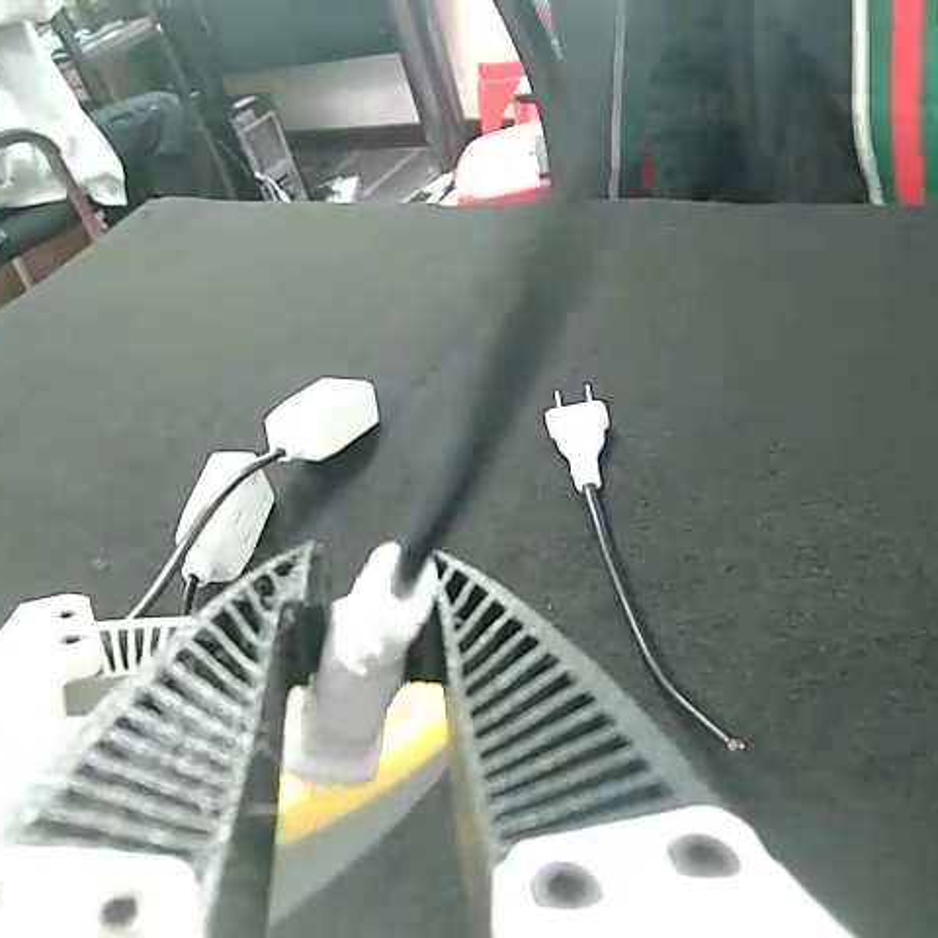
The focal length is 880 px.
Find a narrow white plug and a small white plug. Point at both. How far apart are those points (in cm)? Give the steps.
Narrow white plug: at (374, 626), depth ≈ 11.2 cm
Small white plug: at (313, 425), depth ≈ 37.0 cm
Offset across the image ≈ 5.4 cm
Depth offset = 37.0 - 11.2 = 25.8 cm
Straight-line distance = √(offset across the image² + depth offset²) = √(5.4² + 25.8²) = 26.4 cm
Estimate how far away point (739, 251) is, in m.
0.415
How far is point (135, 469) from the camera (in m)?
0.432
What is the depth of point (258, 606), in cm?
11.4
